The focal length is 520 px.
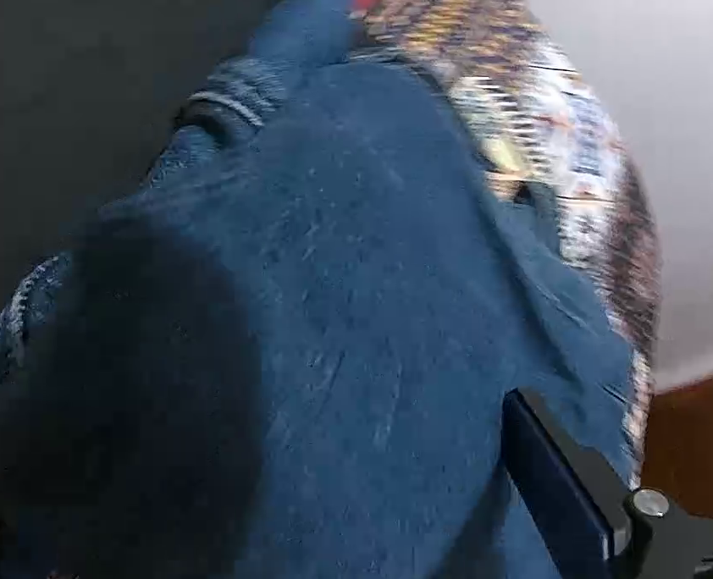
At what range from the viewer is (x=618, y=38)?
1.088m

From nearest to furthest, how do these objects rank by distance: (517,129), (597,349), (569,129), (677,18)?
(597,349)
(517,129)
(569,129)
(677,18)

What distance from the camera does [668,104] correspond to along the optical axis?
1175mm

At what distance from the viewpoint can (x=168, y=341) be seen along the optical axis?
79 millimetres

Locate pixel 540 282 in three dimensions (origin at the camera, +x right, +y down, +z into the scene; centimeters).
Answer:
(8.0, -0.2, 21.7)

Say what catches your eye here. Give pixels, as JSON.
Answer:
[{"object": "jeans", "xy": [345, 300]}]

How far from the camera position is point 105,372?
0.077 m

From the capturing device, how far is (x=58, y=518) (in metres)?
0.076

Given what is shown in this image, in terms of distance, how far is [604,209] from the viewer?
530mm

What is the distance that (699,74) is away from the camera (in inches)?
42.30

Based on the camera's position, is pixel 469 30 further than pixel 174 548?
Yes

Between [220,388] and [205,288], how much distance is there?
0.054ft

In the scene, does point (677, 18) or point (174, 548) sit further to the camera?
point (677, 18)

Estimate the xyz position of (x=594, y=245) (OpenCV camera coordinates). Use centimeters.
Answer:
(25.4, -4.3, 51.3)

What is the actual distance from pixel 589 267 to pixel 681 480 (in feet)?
5.729

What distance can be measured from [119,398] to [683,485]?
7.192ft

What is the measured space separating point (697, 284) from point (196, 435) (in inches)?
79.37

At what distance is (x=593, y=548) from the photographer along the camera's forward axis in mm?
78
